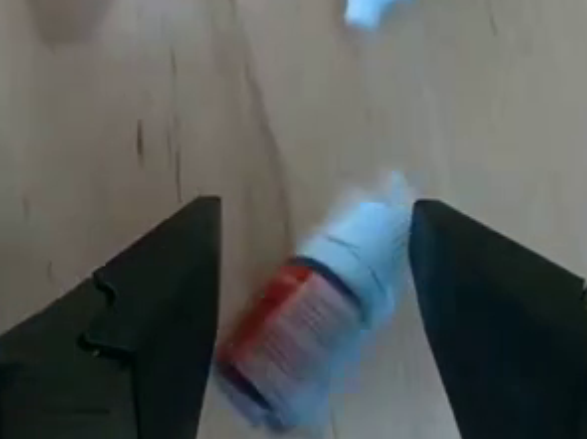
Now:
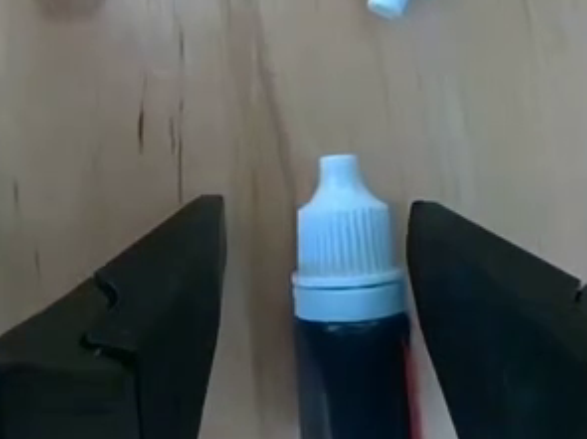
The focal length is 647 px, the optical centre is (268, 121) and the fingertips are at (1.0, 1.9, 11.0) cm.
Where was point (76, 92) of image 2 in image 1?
[77, 110]
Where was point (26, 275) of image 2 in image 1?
[39, 283]
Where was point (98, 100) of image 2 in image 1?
[97, 117]
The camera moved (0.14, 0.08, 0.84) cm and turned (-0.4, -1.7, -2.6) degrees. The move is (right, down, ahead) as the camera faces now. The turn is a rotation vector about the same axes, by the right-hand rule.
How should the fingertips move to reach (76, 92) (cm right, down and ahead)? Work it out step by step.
Match in image 1: (77, 110)
Lens distortion: small
Without the rotation = (77, 110) rotated by (0.4, 1.7, 2.6) degrees = (98, 97)
Parallax in x = 98 - 76 = 22 px
Pixels from centre = 98 - 268 = -170 px
Depth = (focal length × move right - pixels from centre × move ahead) / parallax = (647 × 0.14 - (-170) × 0.84) / 22 = (90.58 - (-142.8)) / 22 = 233.38 / 22 = 10.6 cm
Right of the camera = (x - centre x) × depth / focal length = (76 - 268) × 10.6 / 647 = -3.1 cm
Down from the camera = (y - centre y) × depth / focal length = (92 - 121) × 10.6 / 647 = -0.5 cm
Offset = (right, down, depth) - fingertips = (-3.1, -0.5, 10.6) - (1.0, 1.9, 11.0) = (-4.1, -2.4, -0.4) cm
Would closing now pinch that exact spot? no
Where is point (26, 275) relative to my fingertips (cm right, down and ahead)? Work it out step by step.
Match in image 1: (39, 283)
Lens distortion: small
Without the rotation = (39, 283) rotated by (0.4, 1.7, 2.6) degrees = (54, 267)
Parallax in x = 54 - 26 = 28 px
Pixels from centre = 54 - 268 = -214 px
Depth = (focal length × move right - pixels from centre × move ahead) / parallax = (647 × 0.14 - (-214) × 0.84) / 28 = (90.58 - (-179.76)) / 28 = 270.34 / 28 = 9.7 cm
Right of the camera = (x - centre x) × depth / focal length = (26 - 268) × 9.7 / 647 = -3.6 cm
Down from the camera = (y - centre y) × depth / focal length = (275 - 121) × 9.7 / 647 = 2.3 cm
Offset = (right, down, depth) - fingertips = (-3.6, 2.3, 9.7) - (1.0, 1.9, 11.0) = (-4.6, 0.4, -1.3) cm
Would closing now pinch that exact spot? maybe
